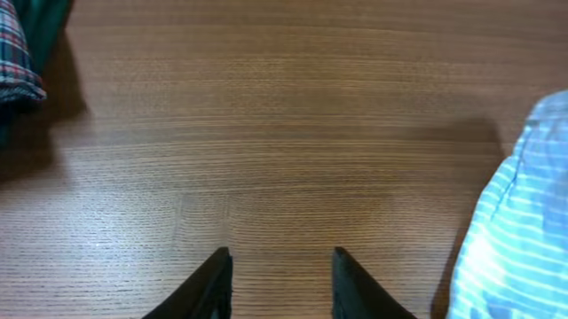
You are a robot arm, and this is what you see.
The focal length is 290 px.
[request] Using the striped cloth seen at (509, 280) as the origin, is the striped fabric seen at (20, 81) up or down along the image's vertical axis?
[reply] up
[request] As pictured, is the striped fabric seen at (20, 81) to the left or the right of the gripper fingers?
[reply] left
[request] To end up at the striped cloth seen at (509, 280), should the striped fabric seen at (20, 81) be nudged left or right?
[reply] right
